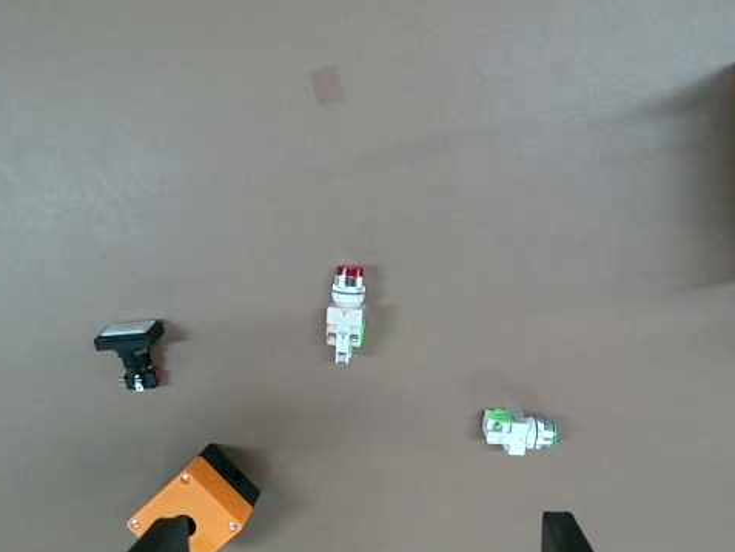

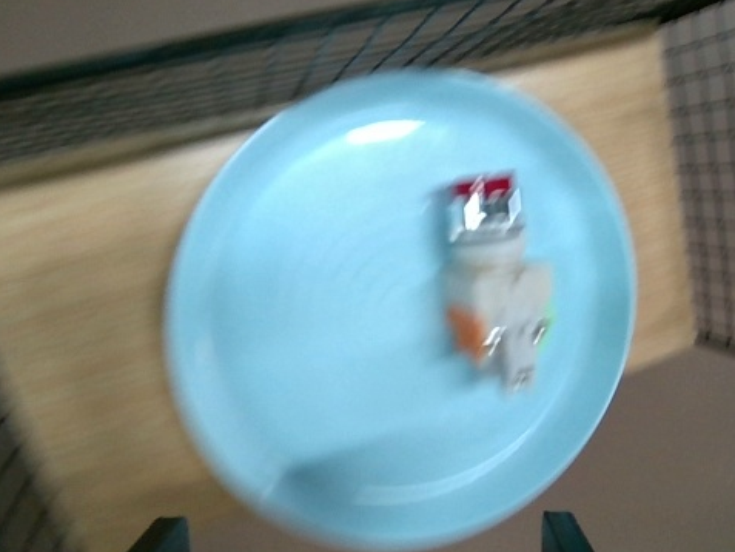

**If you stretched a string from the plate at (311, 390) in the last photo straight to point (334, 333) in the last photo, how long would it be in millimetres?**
About 25mm.

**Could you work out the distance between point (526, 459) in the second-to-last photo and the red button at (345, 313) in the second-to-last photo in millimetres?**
About 221mm.

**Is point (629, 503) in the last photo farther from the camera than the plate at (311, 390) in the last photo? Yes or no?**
Yes.

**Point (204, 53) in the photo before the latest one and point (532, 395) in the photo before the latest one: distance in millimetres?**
About 417mm.

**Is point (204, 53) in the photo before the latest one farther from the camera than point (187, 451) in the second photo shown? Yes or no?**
Yes.

